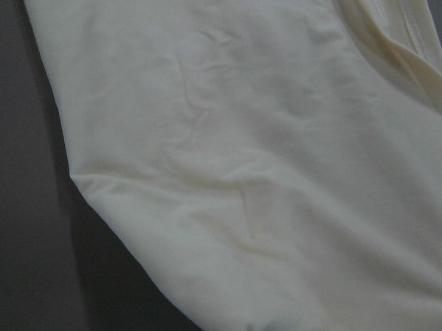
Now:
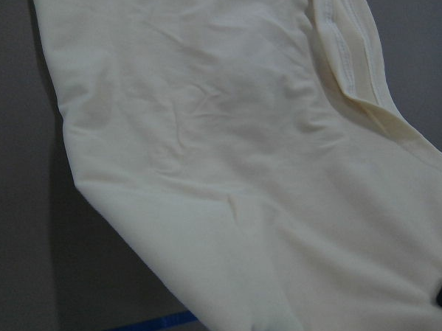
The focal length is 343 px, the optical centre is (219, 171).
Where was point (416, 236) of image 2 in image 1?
out of view
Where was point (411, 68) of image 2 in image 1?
out of view
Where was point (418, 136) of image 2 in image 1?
out of view
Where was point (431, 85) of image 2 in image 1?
out of view
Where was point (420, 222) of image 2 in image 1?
out of view
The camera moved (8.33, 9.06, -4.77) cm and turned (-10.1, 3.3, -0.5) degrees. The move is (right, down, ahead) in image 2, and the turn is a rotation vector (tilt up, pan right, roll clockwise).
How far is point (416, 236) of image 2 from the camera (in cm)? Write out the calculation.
Same point in image 1: out of view, so can't triangulate
Depth by eye ~ 33.7 cm
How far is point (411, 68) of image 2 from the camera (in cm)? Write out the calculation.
Same point in image 1: out of view, so can't triangulate
Depth by eye ~ 38.3 cm
